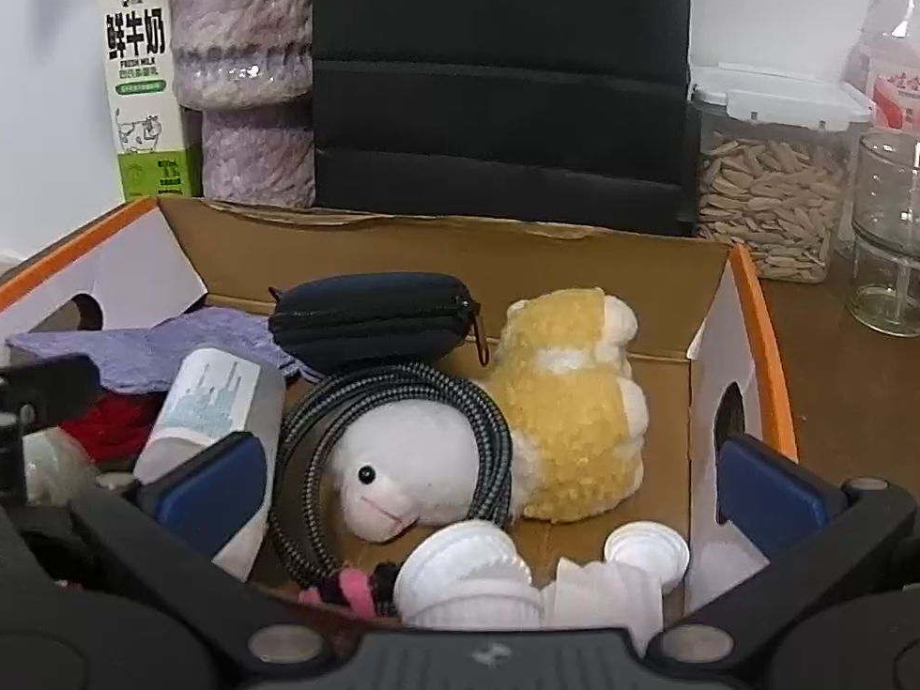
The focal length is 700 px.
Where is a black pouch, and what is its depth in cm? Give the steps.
Position in the image: (339, 323)
Edge pixels: (270, 329), (478, 315)
Apparent span = sqrt((478 - 270)^2 + (329 - 315)^2) = 208 px
Real span ≈ 7.5 cm
Depth = focal length * real span / apparent span = 700 * 7.5 / 208 = 25.2 cm
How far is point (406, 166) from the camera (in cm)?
47.6
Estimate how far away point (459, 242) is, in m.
0.35
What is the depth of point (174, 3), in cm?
46.7
